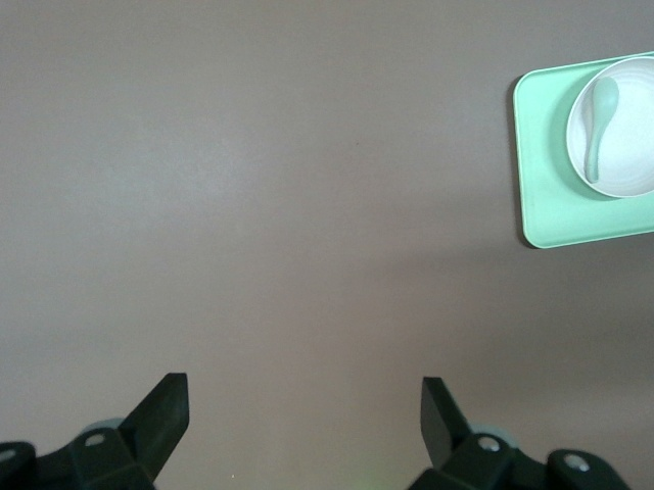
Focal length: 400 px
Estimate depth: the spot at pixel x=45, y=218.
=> 23.7 in from the camera.
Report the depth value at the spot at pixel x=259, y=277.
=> 24.5 in from the camera.
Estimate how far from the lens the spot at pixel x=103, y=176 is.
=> Roughly 23.4 in.
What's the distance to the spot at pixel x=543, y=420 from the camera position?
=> Roughly 26.2 in from the viewpoint.
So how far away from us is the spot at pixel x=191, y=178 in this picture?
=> The depth is 23.5 in.
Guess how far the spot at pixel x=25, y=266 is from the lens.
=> Somewhere near 24.1 in.
